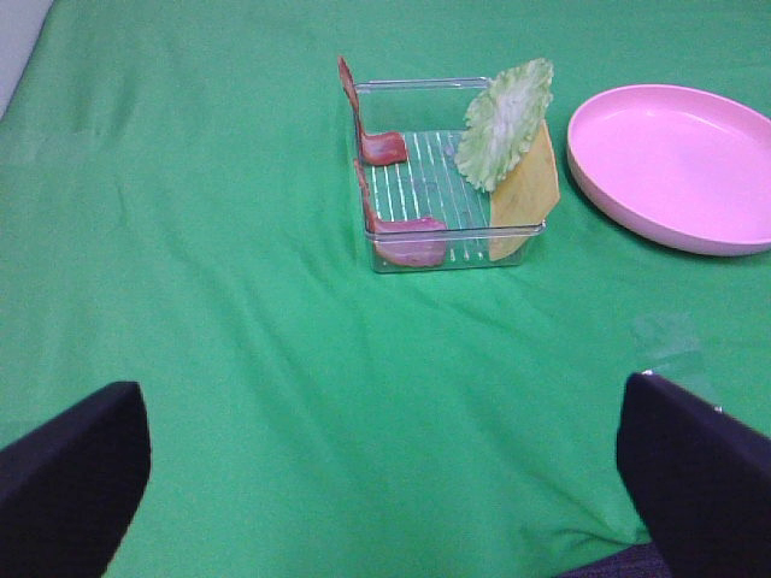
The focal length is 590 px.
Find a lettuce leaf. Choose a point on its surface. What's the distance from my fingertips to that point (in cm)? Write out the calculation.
Where the fingertips would meet: at (382, 418), depth: about 12.1 cm
Lettuce leaf: at (504, 114), depth: about 50.9 cm
Forward = object depth - fingertip depth = 50.9 - 12.1 = 38.8 cm
Right of the fingertips: about 10.4 cm
Down from the fingertips: about -15.8 cm
Total distance = sqrt(forward^2 + right^2 + down^2) = sqrt(38.8^2 + 10.4^2 + (-15.8)^2) = 43.2 cm
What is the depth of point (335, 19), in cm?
69.8
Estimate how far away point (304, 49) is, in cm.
65.4
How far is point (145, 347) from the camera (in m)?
0.410
